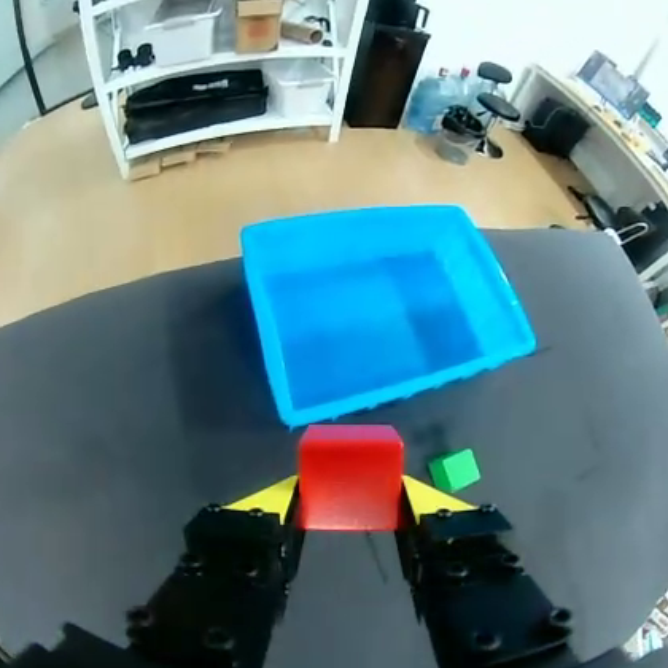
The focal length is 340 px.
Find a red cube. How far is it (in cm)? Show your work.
Position in the image: (350, 465)
Edges: (299, 477), (401, 477)
Apparent span = 401 - 299 = 102 px
Actual span ≈ 3.1 cm
Distance = focal length * actual span / apparent span = 340 * 3.1 / 102 = 10.3 cm
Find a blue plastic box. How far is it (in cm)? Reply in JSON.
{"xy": [388, 302], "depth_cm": 33.2}
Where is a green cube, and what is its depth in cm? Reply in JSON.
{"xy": [455, 469], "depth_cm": 25.5}
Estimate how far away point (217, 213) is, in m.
1.217
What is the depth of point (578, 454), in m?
0.314
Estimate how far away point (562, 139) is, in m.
1.874
